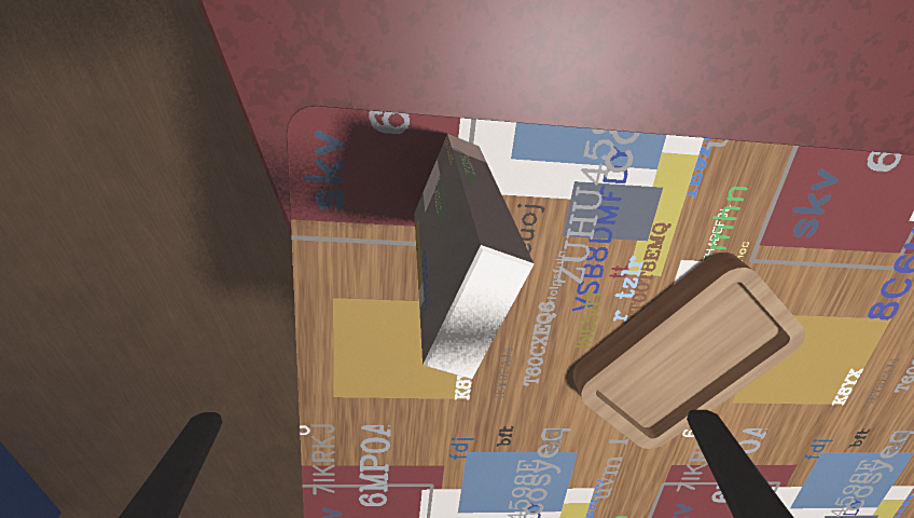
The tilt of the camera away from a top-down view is 28°.
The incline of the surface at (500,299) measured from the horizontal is 0°.
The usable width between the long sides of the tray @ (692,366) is 52 mm.
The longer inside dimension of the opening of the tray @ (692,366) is 86 mm.
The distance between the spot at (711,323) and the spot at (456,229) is 171 mm.
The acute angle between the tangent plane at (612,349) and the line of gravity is 0°.
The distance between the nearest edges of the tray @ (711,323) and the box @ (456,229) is 104 mm.
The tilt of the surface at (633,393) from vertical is 90°.
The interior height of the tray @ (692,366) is 8 mm.
